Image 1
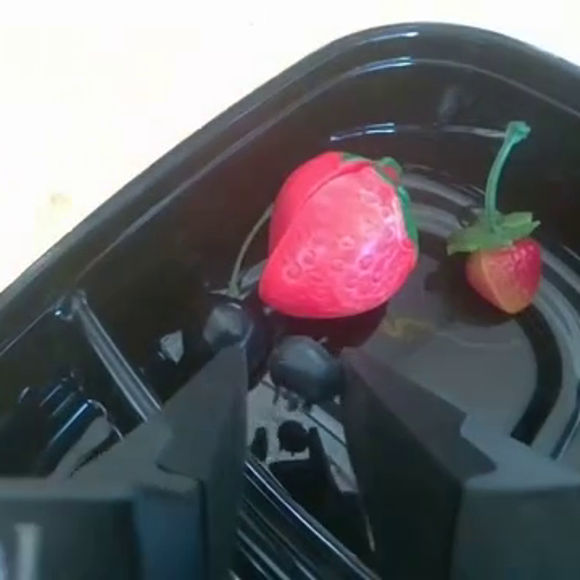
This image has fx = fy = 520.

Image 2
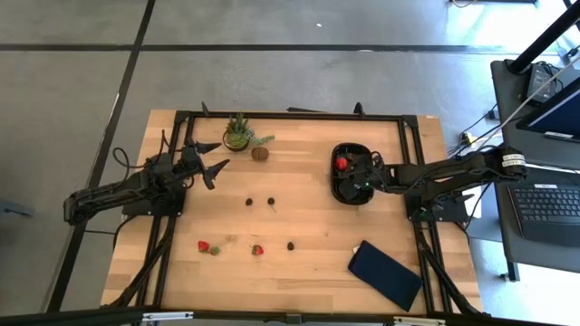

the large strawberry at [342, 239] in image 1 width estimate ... 39 millimetres
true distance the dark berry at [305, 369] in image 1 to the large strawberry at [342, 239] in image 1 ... 34 millimetres
